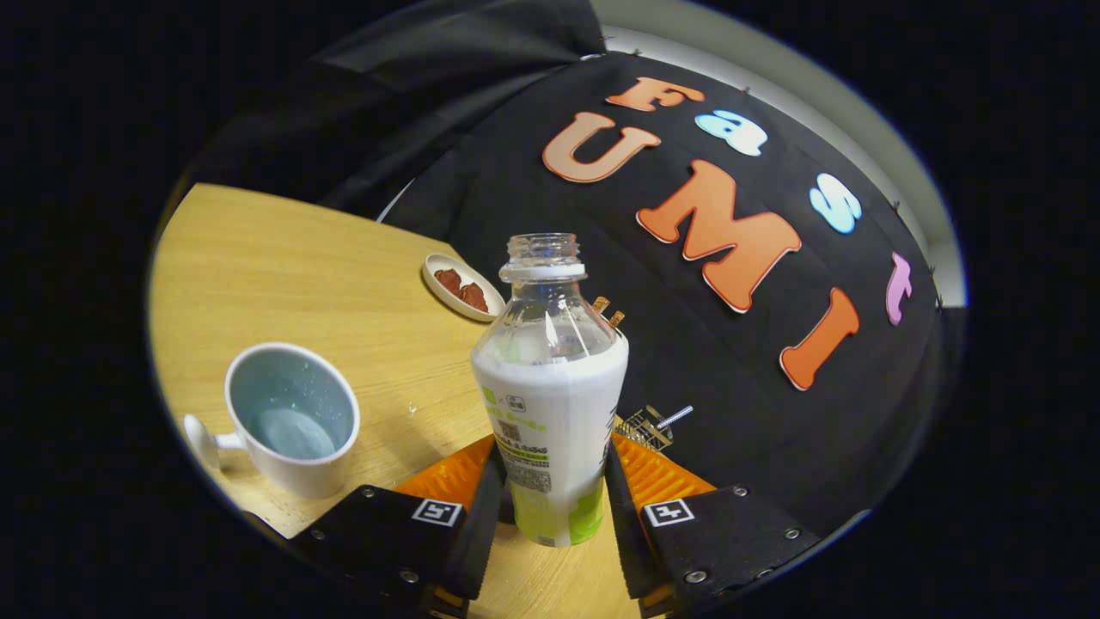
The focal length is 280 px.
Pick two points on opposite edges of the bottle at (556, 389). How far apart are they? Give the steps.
True size ~ 5.1 cm
Endpoints: (474, 376), (618, 399)
Size in pixels = sqrt((618 - 474)**2 + (399 - 376)**2) = 146 px
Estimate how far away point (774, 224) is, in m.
0.486
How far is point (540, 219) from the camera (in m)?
0.682
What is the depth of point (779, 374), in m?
0.482
